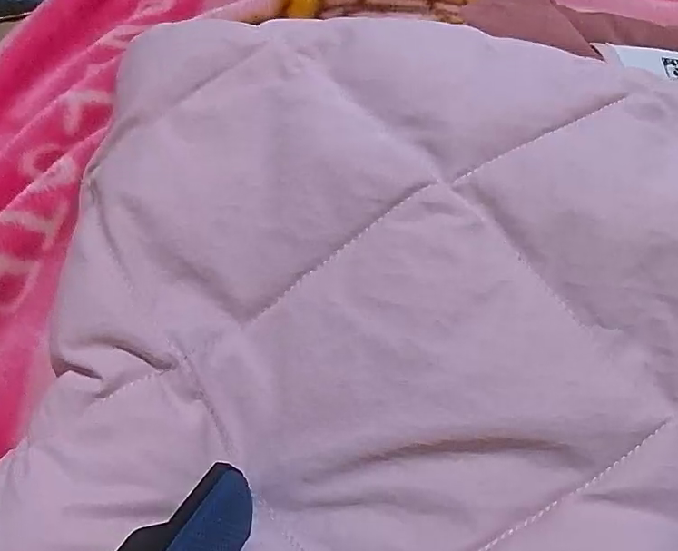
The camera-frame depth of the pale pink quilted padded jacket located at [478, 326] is 0.113 m.
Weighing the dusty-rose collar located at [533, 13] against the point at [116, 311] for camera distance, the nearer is the point at [116, 311].
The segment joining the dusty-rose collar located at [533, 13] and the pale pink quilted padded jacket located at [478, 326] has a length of 0.192 m.
